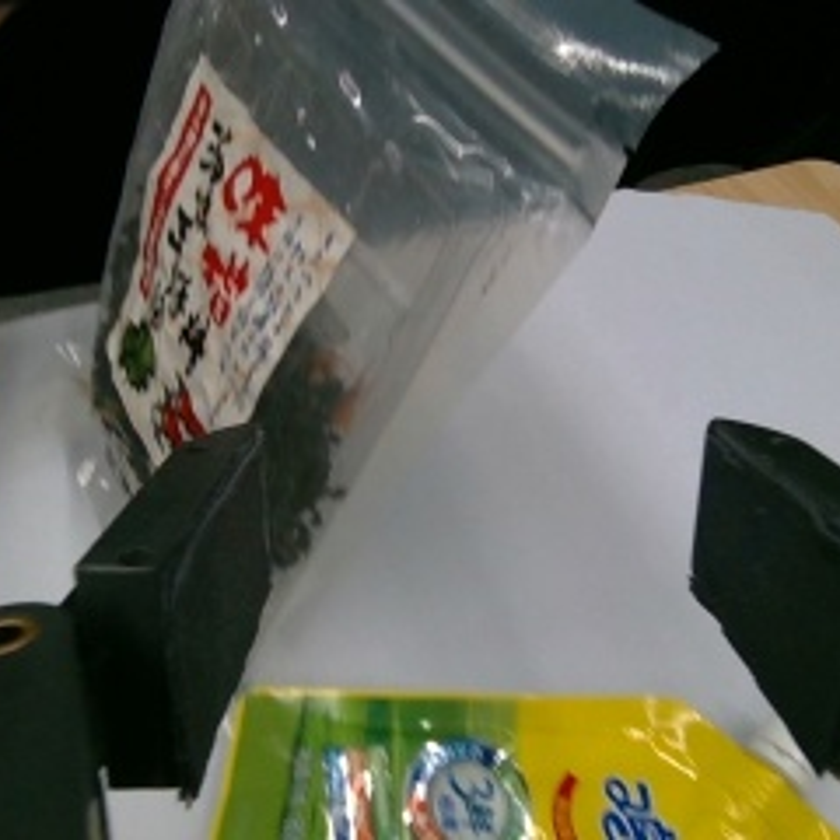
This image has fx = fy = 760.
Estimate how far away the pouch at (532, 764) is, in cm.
24.5
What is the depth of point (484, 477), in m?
0.349
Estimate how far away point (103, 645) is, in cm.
6.7
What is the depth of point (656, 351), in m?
0.401
